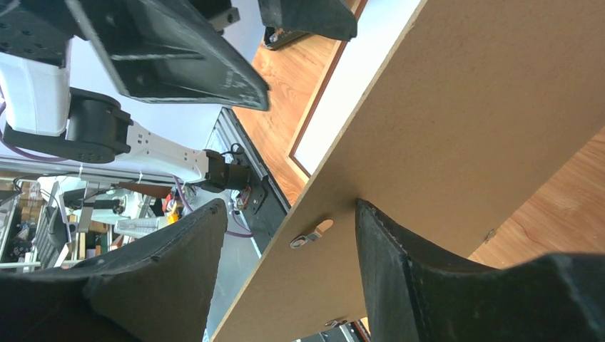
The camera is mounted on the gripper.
**Is the board located at column 479, row 110 less than 0.2 m from where the fingers end?**
Yes.

